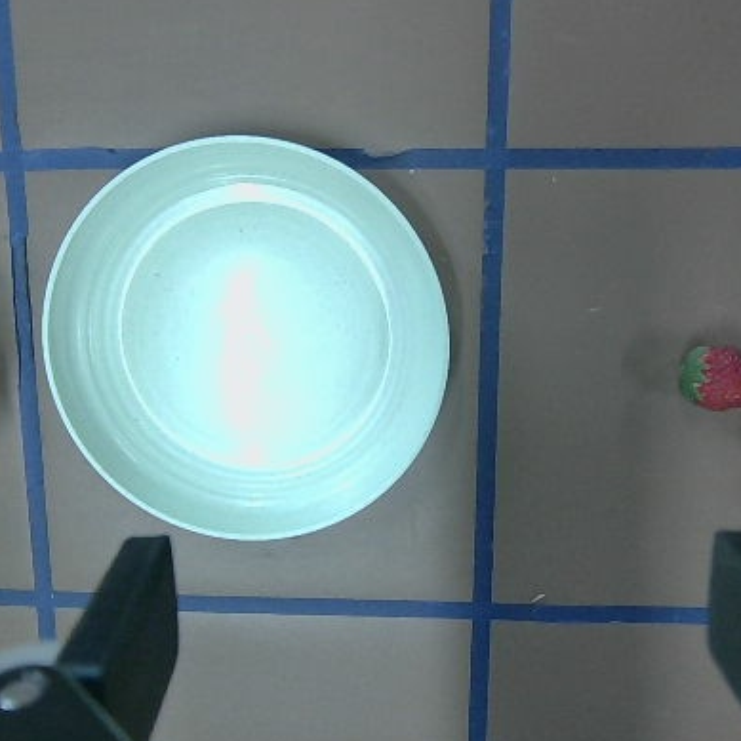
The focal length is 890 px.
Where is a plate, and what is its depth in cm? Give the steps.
Location: (246, 334)
Endpoints: (42, 338), (448, 338)
Apparent span = 448 − 42 = 406 px
Actual span ≈ 19.5 cm
Distance from the camera = focal length × actual span ÷ apparent span = 890 × 19.5 ÷ 406 = 42.7 cm
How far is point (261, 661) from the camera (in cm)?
48.4
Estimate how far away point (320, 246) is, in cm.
43.1
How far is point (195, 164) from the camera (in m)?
0.416
